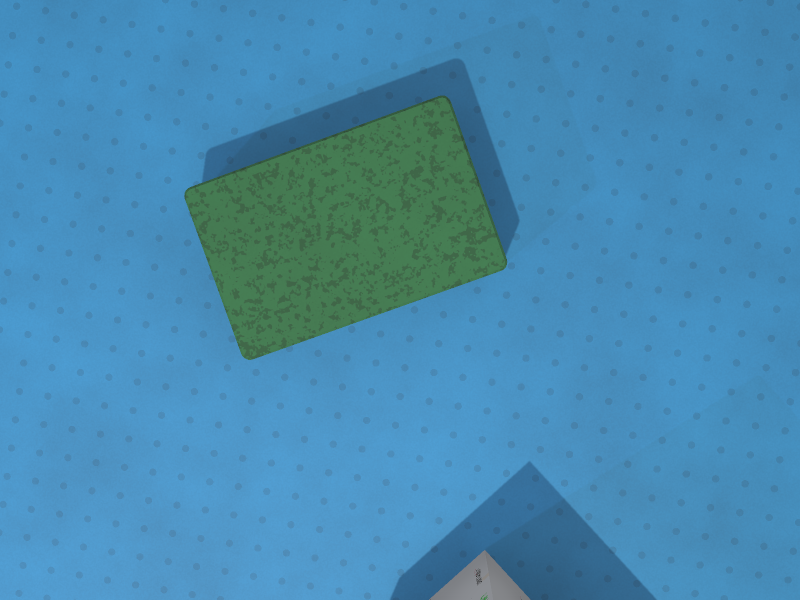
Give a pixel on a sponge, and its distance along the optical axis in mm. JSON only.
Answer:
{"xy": [346, 228], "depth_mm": 406}

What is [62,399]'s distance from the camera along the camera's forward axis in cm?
44.1

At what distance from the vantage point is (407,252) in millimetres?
406

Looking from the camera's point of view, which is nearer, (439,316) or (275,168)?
(275,168)

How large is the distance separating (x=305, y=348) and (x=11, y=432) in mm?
131

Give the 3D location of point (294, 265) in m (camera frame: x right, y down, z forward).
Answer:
(-0.041, -0.014, 0.408)

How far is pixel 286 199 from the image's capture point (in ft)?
1.334

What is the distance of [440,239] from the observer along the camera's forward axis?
0.405 m

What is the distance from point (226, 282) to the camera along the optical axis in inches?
16.10

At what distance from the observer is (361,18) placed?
1.411 ft

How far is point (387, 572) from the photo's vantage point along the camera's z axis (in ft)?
1.443

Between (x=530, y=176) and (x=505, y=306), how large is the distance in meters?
0.055

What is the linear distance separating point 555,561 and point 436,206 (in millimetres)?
158

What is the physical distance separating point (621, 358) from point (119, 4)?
25.6 cm

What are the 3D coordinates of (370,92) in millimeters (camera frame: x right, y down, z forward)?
(-12, -86, 431)

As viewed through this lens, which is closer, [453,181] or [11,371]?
[453,181]

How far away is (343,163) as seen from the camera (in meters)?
0.405
